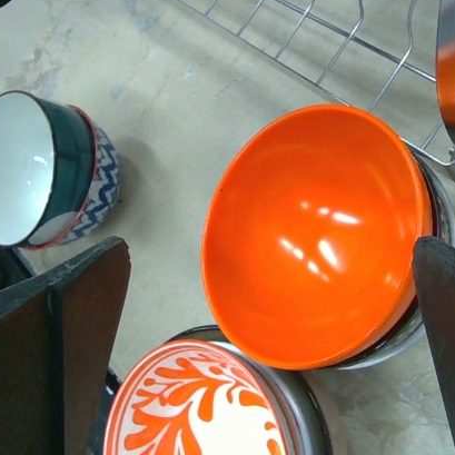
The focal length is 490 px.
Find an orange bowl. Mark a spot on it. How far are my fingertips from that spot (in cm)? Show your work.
Where the fingertips would meet: pixel (270, 245), depth ≈ 15.0 cm
Orange bowl: pixel (317, 221), depth ≈ 23.4 cm
Ahead = object depth - fingertip depth = 23.4 - 15.0 = 8.4 cm
Right of the fingertips ≈ 2.2 cm
Down from the fingertips ≈ -0.3 cm
Total distance = √(ahead² + right² + down²) = √(8.4² + 2.2² + (-0.3)²) = 8.7 cm
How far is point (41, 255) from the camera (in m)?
0.444
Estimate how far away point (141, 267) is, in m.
0.379
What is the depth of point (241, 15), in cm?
38.9
